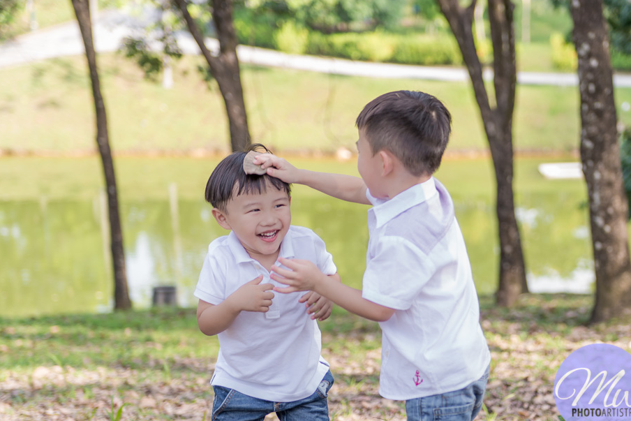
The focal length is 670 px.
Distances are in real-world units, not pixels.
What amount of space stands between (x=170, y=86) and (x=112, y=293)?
19.2 meters

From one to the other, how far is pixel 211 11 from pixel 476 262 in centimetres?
815

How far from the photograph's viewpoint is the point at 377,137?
91.9 inches

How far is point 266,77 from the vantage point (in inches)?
1220

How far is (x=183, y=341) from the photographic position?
8034 mm

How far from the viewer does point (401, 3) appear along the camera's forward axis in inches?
1723

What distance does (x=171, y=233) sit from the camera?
16.5 m

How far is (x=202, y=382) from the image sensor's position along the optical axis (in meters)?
5.85

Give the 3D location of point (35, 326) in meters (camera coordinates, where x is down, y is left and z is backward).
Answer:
(1.57, 3.80, -8.97)

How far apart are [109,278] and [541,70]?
29292 millimetres

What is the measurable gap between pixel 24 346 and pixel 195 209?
1141 centimetres

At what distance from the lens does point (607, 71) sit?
6.34 m

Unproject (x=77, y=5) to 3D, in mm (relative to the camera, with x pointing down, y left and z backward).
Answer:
(-3110, 3614, -10041)

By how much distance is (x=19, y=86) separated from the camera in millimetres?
28720

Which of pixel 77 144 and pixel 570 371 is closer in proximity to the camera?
pixel 570 371

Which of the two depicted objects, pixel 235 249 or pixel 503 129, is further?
pixel 503 129

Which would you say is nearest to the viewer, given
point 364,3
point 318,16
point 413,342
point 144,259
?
point 413,342

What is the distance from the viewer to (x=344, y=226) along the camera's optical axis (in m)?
17.2

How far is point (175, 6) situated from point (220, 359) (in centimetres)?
923

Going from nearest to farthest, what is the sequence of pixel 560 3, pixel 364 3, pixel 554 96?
1. pixel 560 3
2. pixel 554 96
3. pixel 364 3

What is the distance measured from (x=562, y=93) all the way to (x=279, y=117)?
41.9ft

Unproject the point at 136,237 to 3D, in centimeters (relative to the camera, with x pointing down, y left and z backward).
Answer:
(66, 443, -1639)

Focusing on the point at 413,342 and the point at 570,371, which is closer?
the point at 413,342
